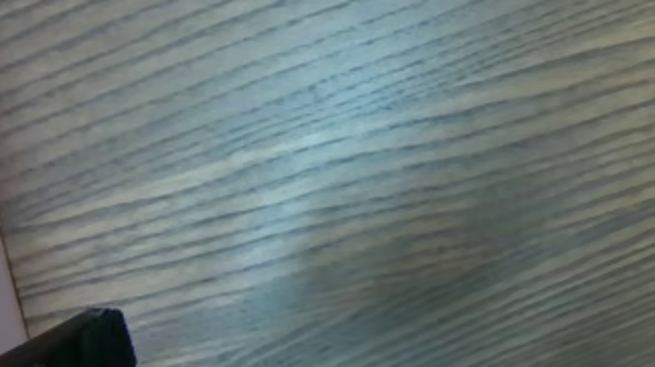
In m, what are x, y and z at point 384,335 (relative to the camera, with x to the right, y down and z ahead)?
(0.024, 0.060, 0.271)

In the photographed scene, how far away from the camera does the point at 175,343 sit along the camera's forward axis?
0.277 meters

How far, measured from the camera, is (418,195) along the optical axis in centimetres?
26.7

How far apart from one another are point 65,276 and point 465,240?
157 millimetres

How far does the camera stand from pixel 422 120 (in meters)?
0.266

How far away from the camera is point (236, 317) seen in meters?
0.275

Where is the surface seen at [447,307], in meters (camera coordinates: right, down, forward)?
(0.049, 0.050, 0.268)

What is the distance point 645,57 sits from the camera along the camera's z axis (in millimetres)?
257

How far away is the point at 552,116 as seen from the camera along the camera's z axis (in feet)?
0.858

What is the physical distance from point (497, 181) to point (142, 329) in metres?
0.152

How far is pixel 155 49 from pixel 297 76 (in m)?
0.058

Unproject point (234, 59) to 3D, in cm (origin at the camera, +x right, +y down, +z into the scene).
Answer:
(-3.7, -5.0, 27.1)

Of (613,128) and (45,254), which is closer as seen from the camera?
(613,128)

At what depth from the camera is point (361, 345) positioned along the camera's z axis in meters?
0.272

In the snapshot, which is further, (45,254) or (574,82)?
(45,254)

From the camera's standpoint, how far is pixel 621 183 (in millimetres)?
260

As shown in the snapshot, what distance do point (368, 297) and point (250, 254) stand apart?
50 mm

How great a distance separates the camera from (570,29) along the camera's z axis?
0.259 meters

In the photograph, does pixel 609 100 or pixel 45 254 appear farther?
pixel 45 254

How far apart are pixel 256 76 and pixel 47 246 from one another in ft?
0.342

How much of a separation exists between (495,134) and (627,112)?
57mm
